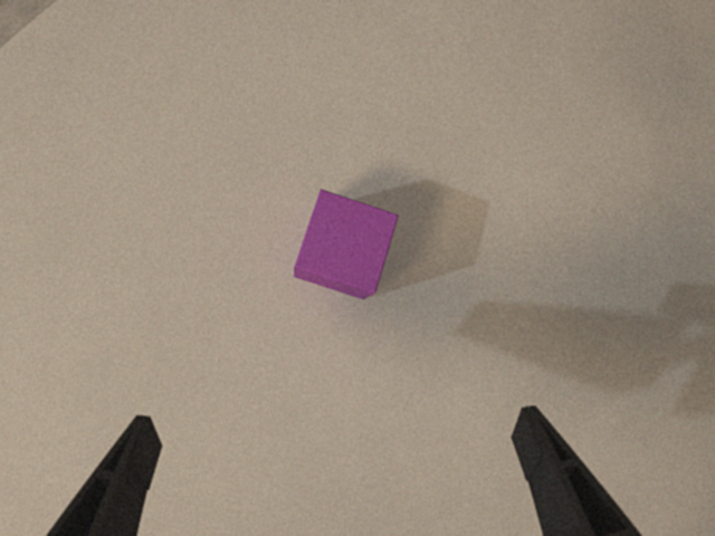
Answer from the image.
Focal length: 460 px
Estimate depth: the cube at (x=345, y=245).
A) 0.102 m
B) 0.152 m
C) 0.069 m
B
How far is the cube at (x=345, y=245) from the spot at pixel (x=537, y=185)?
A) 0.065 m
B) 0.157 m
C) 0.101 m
C
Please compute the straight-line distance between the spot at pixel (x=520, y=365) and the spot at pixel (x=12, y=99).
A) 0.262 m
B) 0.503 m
A
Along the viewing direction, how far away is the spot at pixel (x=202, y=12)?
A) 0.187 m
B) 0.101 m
A
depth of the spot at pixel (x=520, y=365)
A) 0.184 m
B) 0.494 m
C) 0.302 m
A
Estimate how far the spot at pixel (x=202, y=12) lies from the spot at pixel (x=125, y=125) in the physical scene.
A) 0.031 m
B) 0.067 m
B
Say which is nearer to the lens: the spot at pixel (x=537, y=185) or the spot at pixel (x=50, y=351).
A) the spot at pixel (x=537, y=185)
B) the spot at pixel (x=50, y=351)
B
